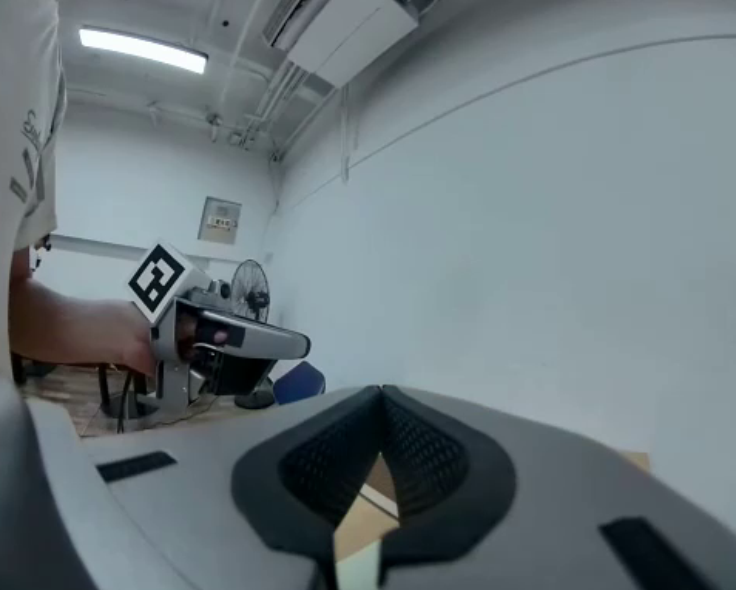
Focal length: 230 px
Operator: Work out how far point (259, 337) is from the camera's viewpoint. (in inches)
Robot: about 8.3 in
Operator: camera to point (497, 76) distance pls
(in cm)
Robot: about 71.8 cm
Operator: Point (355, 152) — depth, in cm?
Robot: about 158.1 cm
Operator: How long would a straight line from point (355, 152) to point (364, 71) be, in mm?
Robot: about 927 mm
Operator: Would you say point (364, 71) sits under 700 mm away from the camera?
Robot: no
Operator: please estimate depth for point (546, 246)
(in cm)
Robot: about 63.3 cm
